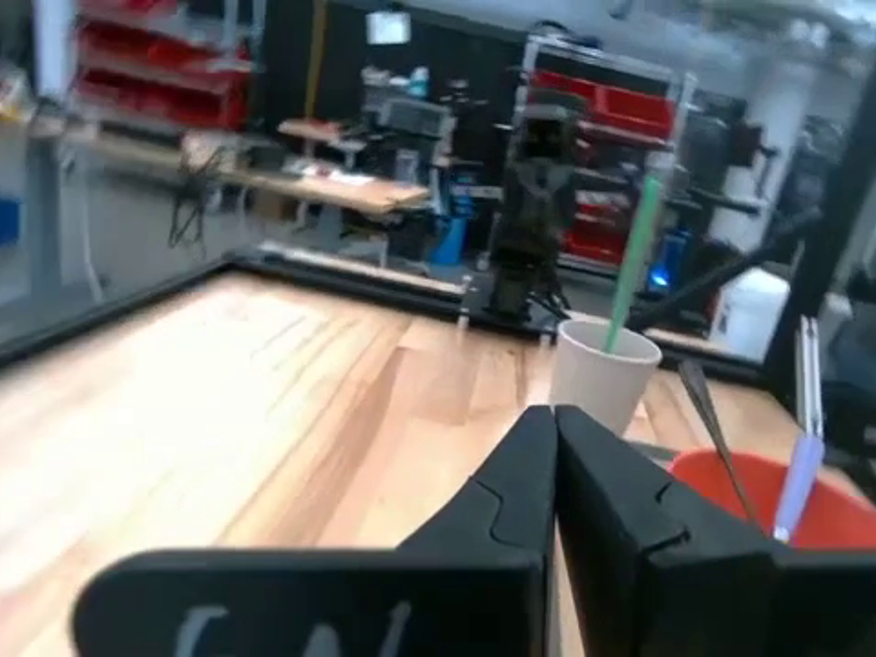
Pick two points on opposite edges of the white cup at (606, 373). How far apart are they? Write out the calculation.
True span ≈ 7.4 cm
Edge pixels: (555, 350), (643, 391)
Apparent span = √((643 − 555)² + (391 − 350)²) = 97 px
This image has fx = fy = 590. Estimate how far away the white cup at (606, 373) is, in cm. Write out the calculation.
Distance from the camera = focal length × true span / apparent span = 590 × 7.4 / 97 = 45.0 cm
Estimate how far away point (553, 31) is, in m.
4.18
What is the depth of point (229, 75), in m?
3.84
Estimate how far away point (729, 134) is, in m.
3.96
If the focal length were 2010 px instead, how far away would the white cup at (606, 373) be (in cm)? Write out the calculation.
Distance from the camera = focal length × true span / apparent span = 2010 × 7.4 / 97 = 153.3 cm
